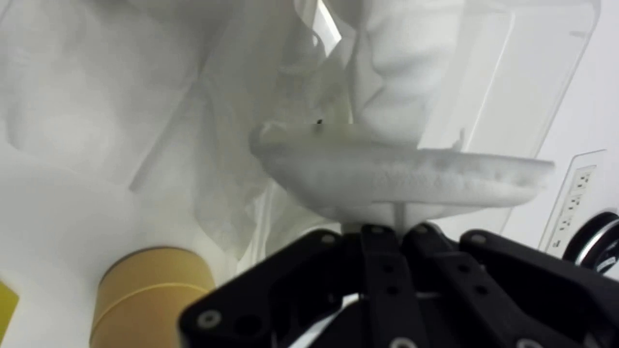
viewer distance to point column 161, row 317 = 24.2 centimetres
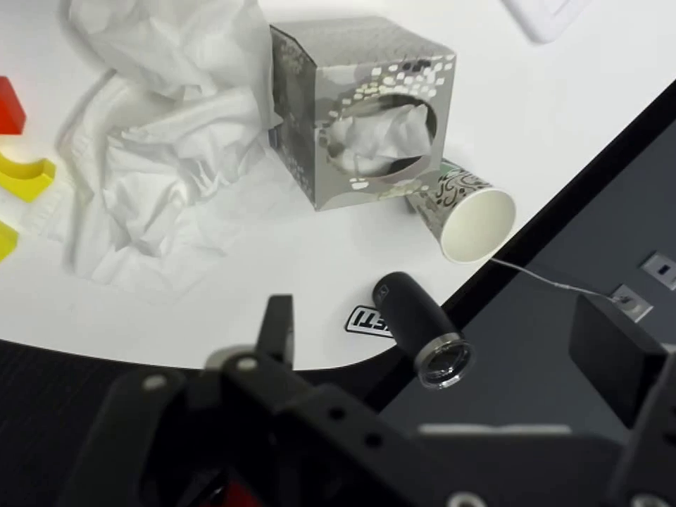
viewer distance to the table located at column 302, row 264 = 61.0 centimetres
